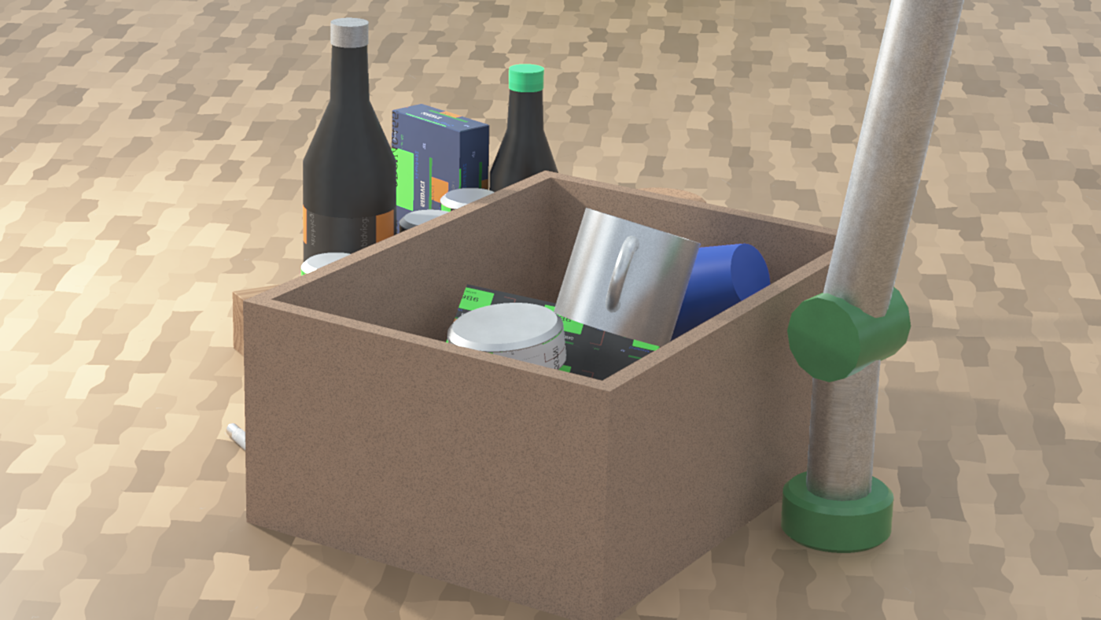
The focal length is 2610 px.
In this image, the depth of the can @ (513, 333) is roughly 6 feet.
The image puts the point at (742, 455) at a depth of 6 feet.
Between the mug @ (627, 278) and the point at (432, 192), the one closer to the camera is the mug @ (627, 278).
The point at (367, 180) has a depth from the camera of 7 feet.
